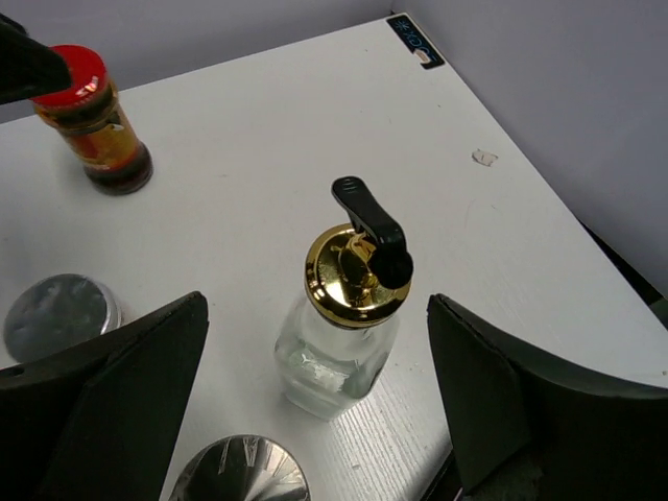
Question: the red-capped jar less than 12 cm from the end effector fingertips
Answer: no

